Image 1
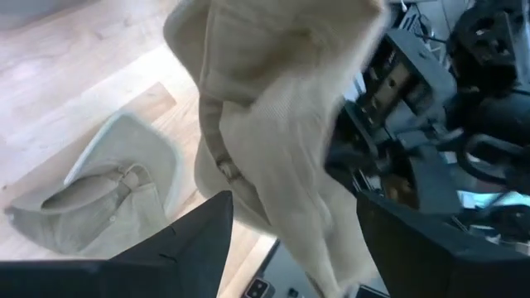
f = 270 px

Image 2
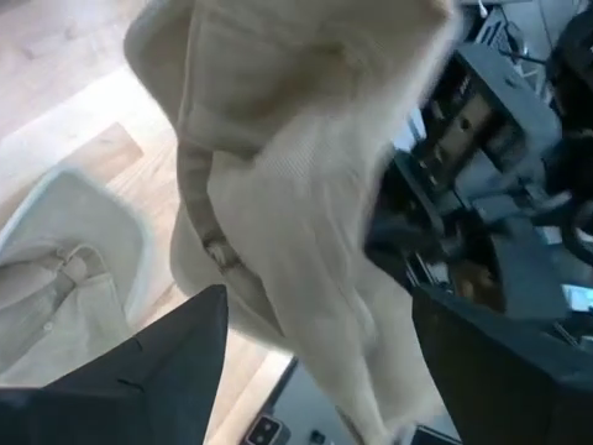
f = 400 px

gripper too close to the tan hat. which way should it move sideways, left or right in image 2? Right.
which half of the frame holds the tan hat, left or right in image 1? Left.
